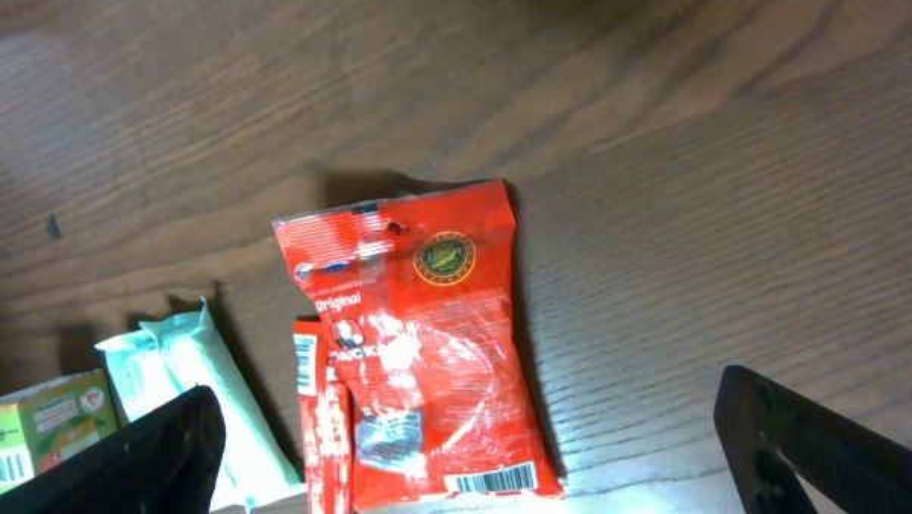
Prompt: Which way in the image would the red pouch seen at (324, 393) need to slide to cover the green packet seen at (41, 423), left or right?
Response: Left.

Prompt: Trading the positions of the green packet seen at (41, 423) and the red pouch seen at (324, 393), which of them, the green packet seen at (41, 423) or the red pouch seen at (324, 393), moves to the left?
Response: The red pouch.

